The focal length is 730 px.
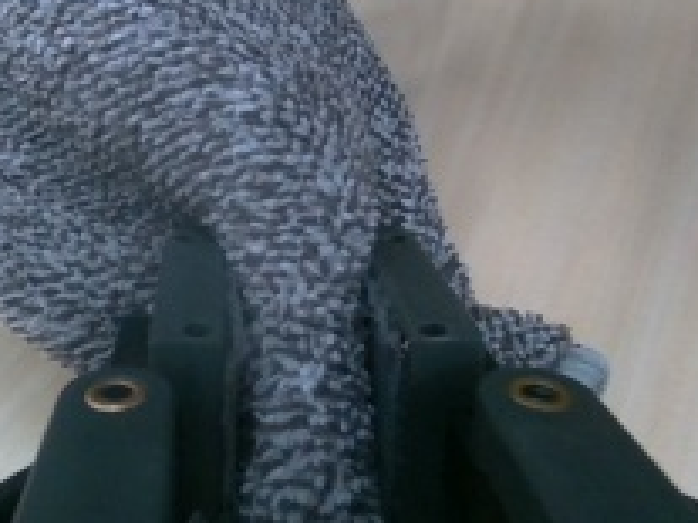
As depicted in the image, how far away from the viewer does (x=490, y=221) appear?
20.5 centimetres

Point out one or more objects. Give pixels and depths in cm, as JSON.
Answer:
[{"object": "grey cloth", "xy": [156, 150], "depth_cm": 8.5}]

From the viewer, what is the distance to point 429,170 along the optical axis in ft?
0.691

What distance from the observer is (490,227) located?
20.5 centimetres

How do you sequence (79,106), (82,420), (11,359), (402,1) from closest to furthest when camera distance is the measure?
(82,420), (79,106), (11,359), (402,1)

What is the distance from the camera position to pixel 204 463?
7.1 centimetres

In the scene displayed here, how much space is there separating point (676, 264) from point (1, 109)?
17.6 cm

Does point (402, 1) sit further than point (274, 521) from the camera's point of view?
Yes

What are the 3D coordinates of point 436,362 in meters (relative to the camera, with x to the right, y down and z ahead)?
(0.008, 0.010, 0.074)

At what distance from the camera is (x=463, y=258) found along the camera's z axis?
199mm

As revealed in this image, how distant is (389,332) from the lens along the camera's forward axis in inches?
3.03

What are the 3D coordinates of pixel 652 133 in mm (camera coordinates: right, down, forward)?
(86, -37, 229)

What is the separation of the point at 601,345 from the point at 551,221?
3.6 centimetres

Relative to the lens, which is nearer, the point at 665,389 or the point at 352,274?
the point at 352,274

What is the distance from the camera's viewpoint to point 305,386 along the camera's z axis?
3.04 inches

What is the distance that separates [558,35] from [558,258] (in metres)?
0.083

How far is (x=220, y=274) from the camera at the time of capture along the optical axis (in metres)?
0.079

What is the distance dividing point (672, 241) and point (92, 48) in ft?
0.565
